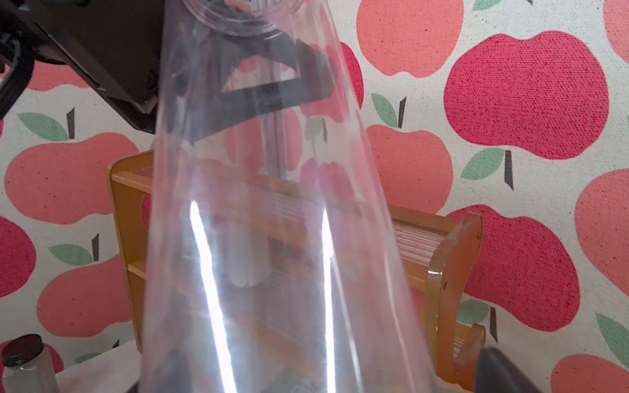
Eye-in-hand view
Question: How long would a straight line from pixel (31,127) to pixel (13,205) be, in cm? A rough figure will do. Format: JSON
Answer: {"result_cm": 11}

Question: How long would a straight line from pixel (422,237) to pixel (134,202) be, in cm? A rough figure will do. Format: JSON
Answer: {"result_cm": 44}

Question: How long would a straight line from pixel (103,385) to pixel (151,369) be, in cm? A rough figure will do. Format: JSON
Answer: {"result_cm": 64}

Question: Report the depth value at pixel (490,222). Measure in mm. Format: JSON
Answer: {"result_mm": 500}

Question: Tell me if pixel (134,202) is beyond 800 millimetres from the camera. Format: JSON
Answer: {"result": false}

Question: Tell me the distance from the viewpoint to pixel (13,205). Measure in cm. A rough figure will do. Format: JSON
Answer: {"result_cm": 59}

